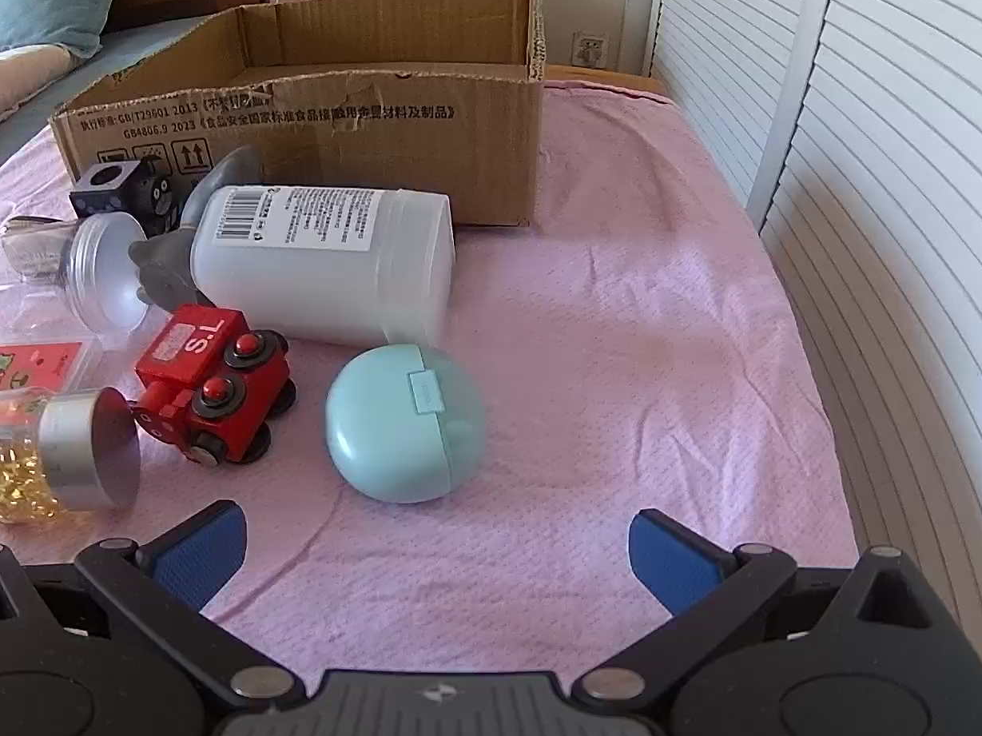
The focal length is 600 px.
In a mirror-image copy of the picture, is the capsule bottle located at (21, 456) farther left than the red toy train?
No

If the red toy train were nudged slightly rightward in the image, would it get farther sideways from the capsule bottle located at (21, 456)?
Yes

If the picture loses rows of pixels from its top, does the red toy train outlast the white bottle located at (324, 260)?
Yes

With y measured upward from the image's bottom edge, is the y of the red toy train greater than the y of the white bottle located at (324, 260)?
No

